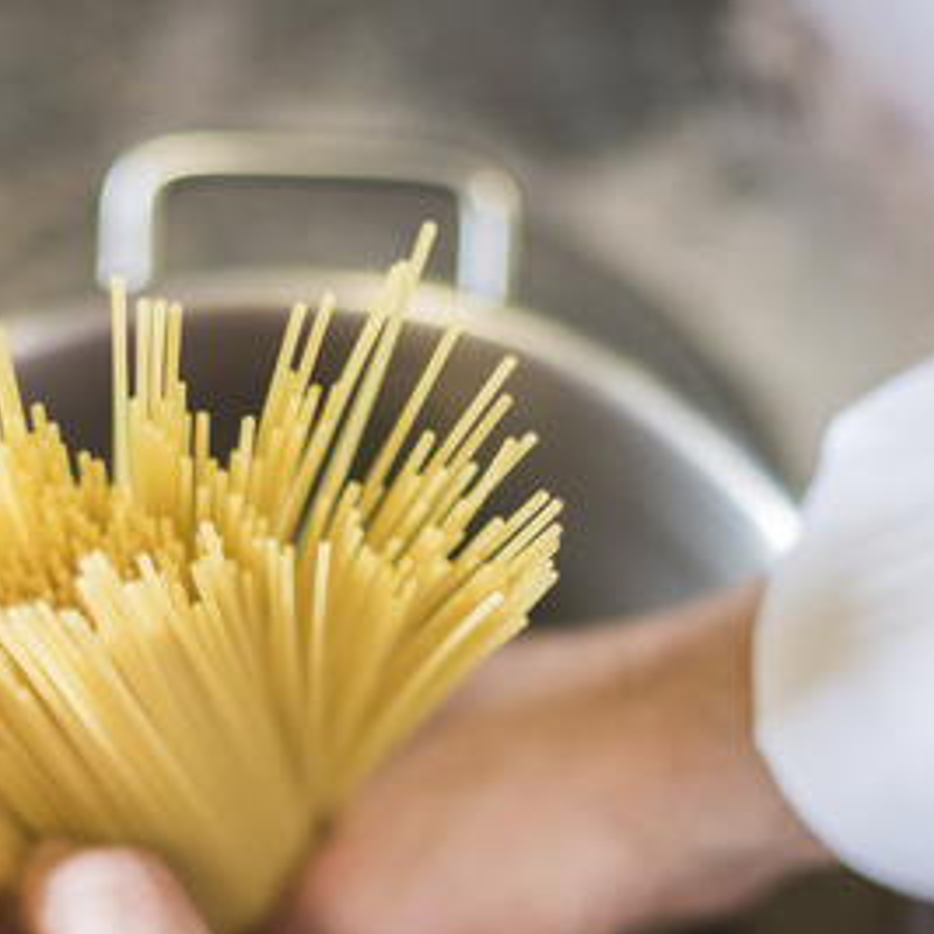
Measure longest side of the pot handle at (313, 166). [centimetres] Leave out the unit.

9.8

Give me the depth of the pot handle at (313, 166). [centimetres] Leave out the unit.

57.0

